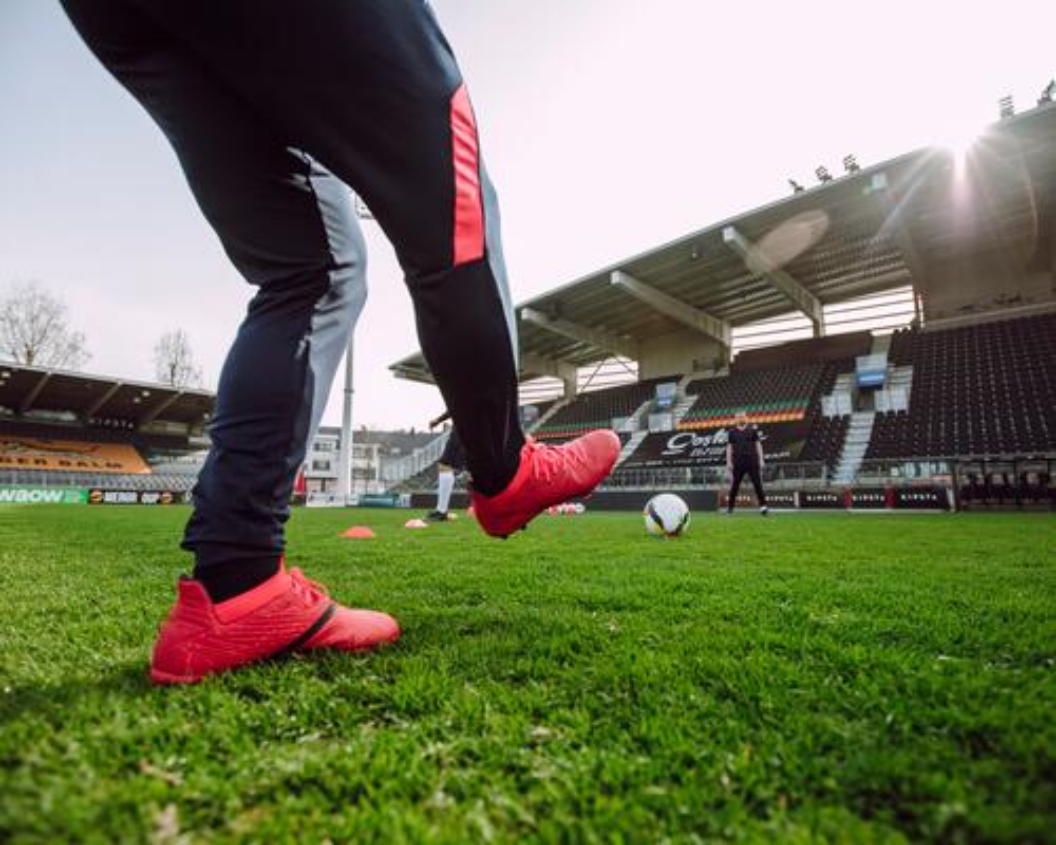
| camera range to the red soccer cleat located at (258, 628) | 31.7 inches |
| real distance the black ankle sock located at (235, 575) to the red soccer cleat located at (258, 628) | 2.6 inches |
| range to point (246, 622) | 31.6 inches |
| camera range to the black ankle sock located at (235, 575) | 31.6 inches |
